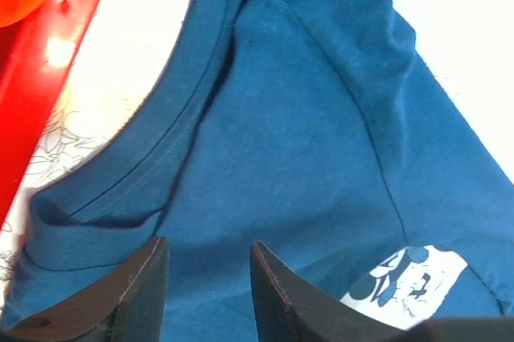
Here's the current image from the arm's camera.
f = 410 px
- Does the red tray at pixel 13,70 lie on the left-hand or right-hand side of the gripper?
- left
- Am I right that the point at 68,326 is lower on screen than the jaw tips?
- yes
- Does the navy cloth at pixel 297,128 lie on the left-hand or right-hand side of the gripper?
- right
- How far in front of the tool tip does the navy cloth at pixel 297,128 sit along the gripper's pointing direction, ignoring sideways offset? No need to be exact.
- 9 cm
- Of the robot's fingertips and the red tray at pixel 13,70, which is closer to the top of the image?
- the red tray at pixel 13,70
